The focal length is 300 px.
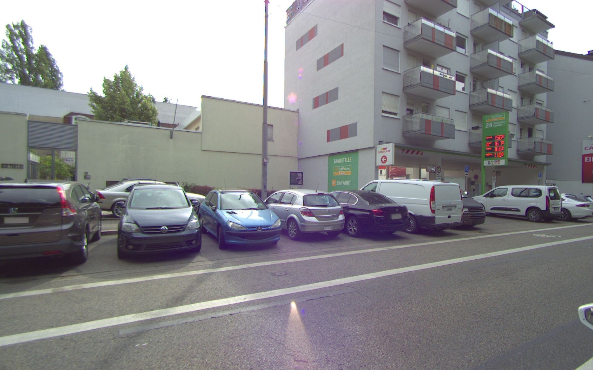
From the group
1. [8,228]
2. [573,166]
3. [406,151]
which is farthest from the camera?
[573,166]

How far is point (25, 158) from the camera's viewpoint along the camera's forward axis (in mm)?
17777

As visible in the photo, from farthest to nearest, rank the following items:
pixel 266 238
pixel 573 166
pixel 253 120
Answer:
pixel 573 166, pixel 253 120, pixel 266 238

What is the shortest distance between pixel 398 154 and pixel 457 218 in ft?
43.6

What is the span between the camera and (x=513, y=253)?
284 inches

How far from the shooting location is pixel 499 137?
64.6ft

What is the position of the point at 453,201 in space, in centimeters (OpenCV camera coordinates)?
(551, 49, 1084)

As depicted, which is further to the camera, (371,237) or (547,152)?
(547,152)

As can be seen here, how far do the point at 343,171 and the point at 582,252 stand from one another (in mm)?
14359

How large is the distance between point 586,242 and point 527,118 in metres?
23.7

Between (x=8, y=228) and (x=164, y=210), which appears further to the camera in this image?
(x=164, y=210)

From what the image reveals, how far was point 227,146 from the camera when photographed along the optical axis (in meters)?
23.4

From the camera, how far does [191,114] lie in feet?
90.5

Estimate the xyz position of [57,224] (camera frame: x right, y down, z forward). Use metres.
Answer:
(-4.36, 0.65, 5.49)

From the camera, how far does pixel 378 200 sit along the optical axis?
32.1 ft

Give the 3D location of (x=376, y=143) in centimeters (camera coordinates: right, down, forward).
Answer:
(472, -255, 1854)

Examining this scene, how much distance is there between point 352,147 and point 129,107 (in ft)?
73.3

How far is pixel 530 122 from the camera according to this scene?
29.2 meters

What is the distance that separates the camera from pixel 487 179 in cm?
2749

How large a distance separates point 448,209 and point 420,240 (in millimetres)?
2485

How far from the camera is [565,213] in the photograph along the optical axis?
54.3 feet

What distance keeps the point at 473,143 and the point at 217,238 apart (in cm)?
2309

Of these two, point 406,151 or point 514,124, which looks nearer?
point 406,151
